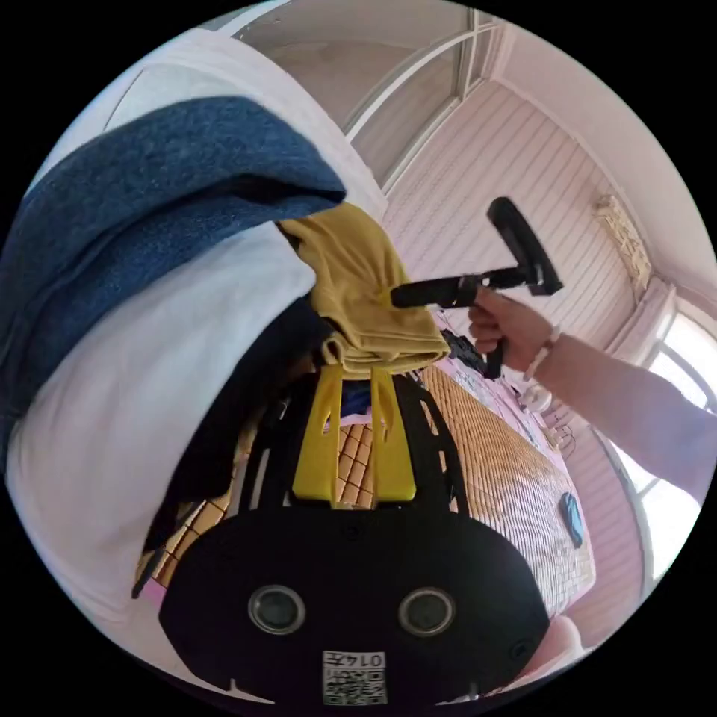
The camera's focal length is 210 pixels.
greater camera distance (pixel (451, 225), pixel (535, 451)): Pixel (451, 225).
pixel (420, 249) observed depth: 1.94m.
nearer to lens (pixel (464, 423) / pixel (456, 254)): Pixel (464, 423).
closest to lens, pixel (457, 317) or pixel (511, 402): Pixel (511, 402).
